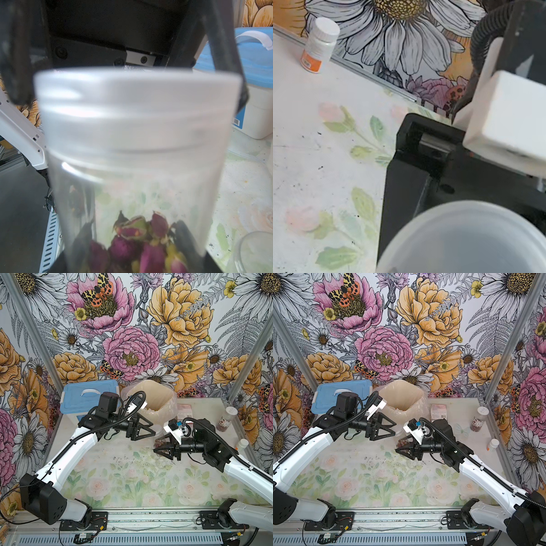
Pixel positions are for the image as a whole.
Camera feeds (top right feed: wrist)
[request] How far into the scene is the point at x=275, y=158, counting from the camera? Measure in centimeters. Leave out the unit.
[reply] 51.8
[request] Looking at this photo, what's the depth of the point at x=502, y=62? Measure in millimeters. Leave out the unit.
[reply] 108
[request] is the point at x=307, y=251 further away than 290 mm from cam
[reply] yes
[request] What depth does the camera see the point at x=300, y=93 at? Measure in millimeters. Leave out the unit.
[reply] 612
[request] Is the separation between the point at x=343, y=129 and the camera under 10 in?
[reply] no
